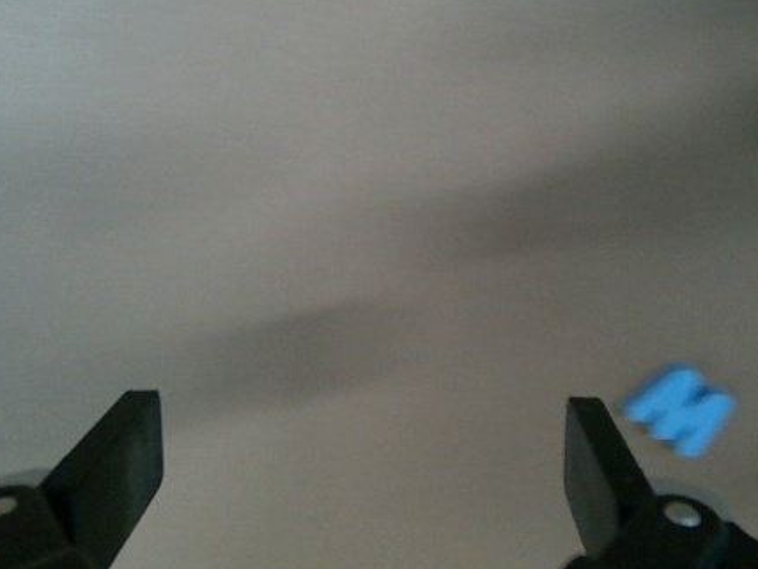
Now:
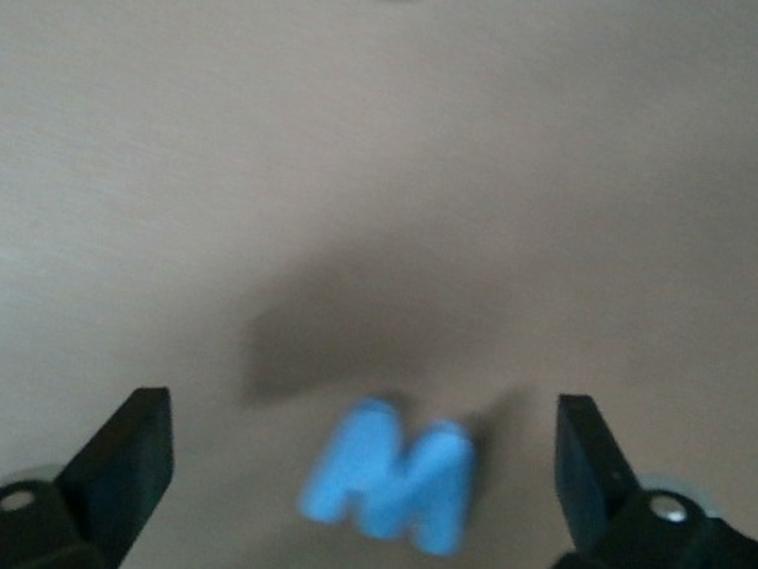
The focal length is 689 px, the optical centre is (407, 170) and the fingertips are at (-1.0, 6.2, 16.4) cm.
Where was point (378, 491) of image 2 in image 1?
[673, 413]
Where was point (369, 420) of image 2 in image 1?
[683, 374]
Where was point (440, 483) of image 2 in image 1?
[705, 417]
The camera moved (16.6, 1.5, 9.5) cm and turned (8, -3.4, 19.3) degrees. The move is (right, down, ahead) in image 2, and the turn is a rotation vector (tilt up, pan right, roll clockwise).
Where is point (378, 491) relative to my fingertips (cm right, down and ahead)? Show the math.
In image 1: (673, 413)
Lens distortion: small
Corrected for the turn = (673, 413) rotated by (-8, 3.4, -19.3) degrees = (825, 414)
Shift in x = 825 − 378 = 447 px
Pixels from centre = 825 − 407 = 418 px
Depth = (focal length × move right − pixels from centre × move ahead) / shift = (689 × 16.6 − 418 × 9.5) / 447 = (11437.4 − 3971) / 447 = 7466.4 / 447 = 16.7 cm
Right of the camera = (x − centre x) × depth / focal length = (378 − 407) × 16.7 / 689 = -0.7 cm
Down from the camera = (y − centre y) × depth / focal length = (491 − 170) × 16.7 / 689 = 7.8 cm
From the fingertips = (right, down, depth) − fingertips = (-0.7, 7.8, 16.7) − (-1.0, 6.2, 16.4) = (0.3, 1.6, 0.3) cm
Would closing now pinch that exact spot? maybe
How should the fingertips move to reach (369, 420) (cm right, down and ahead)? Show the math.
In image 1: (683, 374)
Lens distortion: small
Corrected for the turn = (683, 374) rotated by (-8, 3.4, -19.3) degrees = (818, 370)
Shift in x = 818 − 369 = 449 px
Pixels from centre = 818 − 407 = 411 px
Depth = (focal length × move right − pixels from centre × move ahead) / shift = (689 × 16.6 − 411 × 9.5) / 449 = (11437.4 − 3904.5) / 449 = 7532.9 / 449 = 16.8 cm
Right of the camera = (x − centre x) × depth / focal length = (369 − 407) × 16.8 / 689 = -0.9 cm
Down from the camera = (y − centre y) × depth / focal length = (420 − 170) × 16.8 / 689 = 6.1 cm
From the fingertips = (right, down, depth) − fingertips = (-0.9, 6.1, 16.8) − (-1.0, 6.2, 16.4) = (0.1, -0.1, 0.4) cm
Would closing now pinch that exact spot? yes
